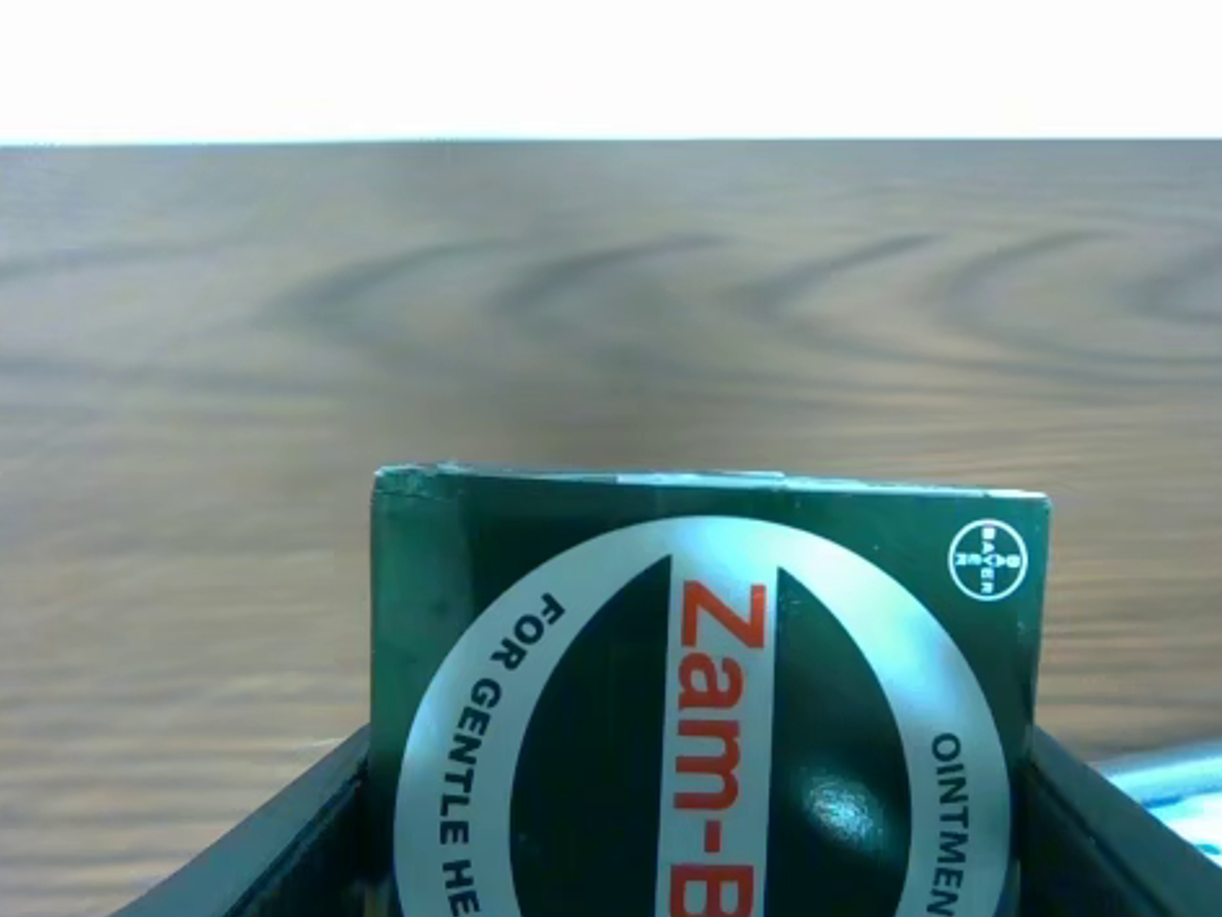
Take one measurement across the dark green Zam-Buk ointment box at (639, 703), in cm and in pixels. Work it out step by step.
Real span ≈ 5.9 cm
Opposite edges: (372, 698), (1032, 711)
Apparent span = sqrt((1032 - 372)^2 + (711 - 698)^2) = 660 px
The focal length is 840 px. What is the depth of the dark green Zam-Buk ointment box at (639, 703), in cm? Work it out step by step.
Distance = focal length * real span / apparent span = 840 * 5.9 / 660 = 7.5 cm
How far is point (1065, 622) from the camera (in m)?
0.346
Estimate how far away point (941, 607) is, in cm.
7.5
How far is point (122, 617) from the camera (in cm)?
31.0
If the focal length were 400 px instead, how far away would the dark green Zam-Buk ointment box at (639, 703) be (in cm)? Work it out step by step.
Distance = focal length * real span / apparent span = 400 * 5.9 / 660 = 3.6 cm
